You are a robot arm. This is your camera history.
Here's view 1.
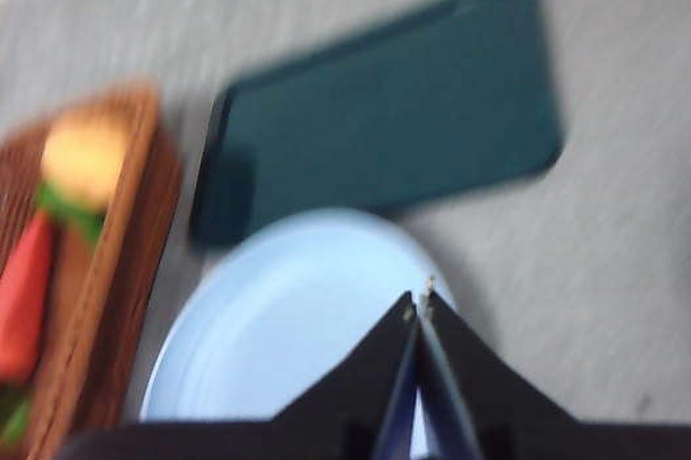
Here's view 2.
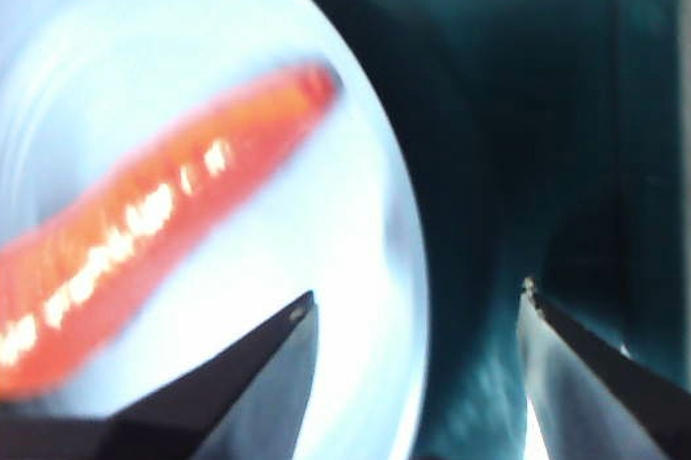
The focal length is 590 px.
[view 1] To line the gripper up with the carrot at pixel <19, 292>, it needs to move 29.9 centimetres to the left.
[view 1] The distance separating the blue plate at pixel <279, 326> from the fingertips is 25.0 centimetres.
